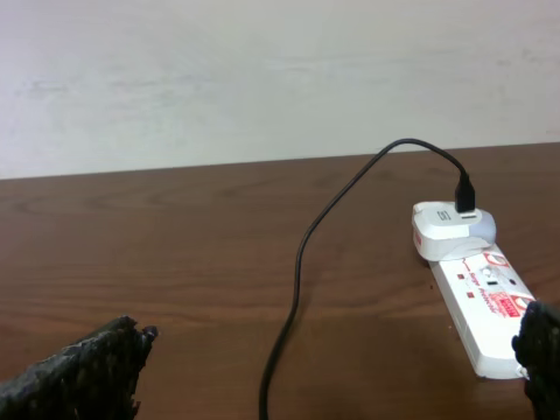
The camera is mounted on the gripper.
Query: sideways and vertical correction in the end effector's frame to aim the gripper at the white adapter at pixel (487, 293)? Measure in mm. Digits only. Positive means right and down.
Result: [135, 118]
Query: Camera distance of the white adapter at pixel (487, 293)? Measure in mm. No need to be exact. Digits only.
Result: 305
